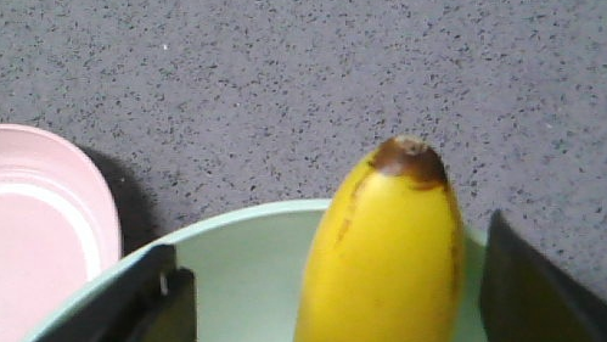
**Fingertips to the banana @ (383, 272): how far?**
1.5 centimeters

**Would you say the bowl @ (246, 254) is left or right of the gripper?**
Left

**I need the approach-axis distance from the fingertips to the bowl @ (246, 254).**
5.8 centimeters

